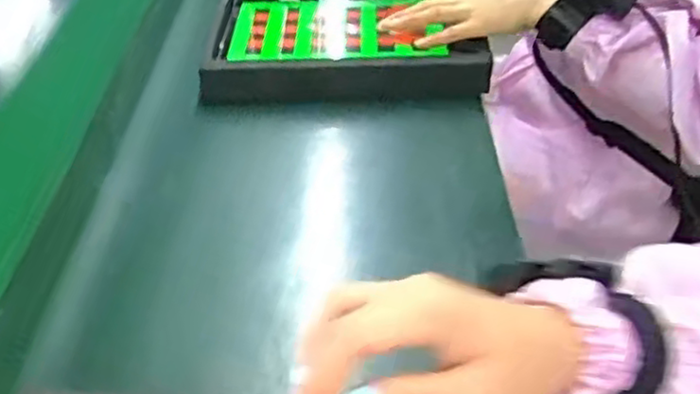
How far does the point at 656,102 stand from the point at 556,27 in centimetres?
11.4

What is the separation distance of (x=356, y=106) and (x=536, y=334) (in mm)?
425

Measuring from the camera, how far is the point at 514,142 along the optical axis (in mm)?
891

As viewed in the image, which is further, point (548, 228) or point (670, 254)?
point (548, 228)

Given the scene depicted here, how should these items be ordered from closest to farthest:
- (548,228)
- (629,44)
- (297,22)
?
(629,44) < (297,22) < (548,228)

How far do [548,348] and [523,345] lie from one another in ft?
0.04

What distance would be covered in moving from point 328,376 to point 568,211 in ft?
2.02

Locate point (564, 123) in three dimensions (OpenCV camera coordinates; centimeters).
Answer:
(24.1, -8.4, 84.2)

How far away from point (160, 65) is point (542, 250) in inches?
19.89

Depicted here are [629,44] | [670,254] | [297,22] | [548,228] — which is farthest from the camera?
[548,228]

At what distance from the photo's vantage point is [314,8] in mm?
825

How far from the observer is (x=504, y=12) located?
27.59 inches

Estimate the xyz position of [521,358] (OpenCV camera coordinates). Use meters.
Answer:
(0.070, 0.067, 0.308)

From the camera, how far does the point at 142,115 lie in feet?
2.29

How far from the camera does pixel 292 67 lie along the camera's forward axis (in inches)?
27.51

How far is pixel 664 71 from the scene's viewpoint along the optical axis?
65.6cm

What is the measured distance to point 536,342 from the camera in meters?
0.31

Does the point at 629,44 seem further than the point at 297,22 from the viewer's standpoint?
No

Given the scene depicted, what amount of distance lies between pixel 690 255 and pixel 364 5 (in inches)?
19.87

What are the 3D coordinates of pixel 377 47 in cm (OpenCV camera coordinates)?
(2.7, -15.7, 74.7)

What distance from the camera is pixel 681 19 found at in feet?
2.09

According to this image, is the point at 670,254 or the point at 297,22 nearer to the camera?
the point at 670,254

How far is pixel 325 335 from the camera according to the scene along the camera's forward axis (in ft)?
1.01
